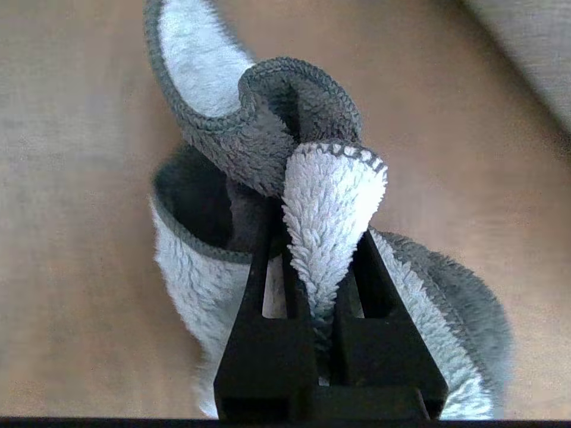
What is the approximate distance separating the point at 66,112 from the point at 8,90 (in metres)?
0.021

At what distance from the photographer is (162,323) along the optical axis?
0.549ft

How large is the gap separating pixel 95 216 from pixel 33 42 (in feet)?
0.236

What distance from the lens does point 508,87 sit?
245mm

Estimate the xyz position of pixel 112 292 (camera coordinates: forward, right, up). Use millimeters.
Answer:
(160, -73, -33)

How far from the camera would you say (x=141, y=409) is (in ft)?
0.536

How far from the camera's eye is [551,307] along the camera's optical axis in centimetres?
26.5

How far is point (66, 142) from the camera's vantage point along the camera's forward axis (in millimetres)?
153

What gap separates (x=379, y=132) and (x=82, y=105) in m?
0.145

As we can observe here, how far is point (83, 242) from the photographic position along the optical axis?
0.510 feet

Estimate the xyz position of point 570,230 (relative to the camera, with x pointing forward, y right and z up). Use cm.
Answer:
(27.0, 19.7, -1.1)

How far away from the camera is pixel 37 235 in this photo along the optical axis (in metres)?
0.149

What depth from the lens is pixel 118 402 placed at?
0.524 ft

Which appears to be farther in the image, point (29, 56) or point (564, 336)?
point (564, 336)

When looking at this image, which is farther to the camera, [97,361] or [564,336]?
[564,336]
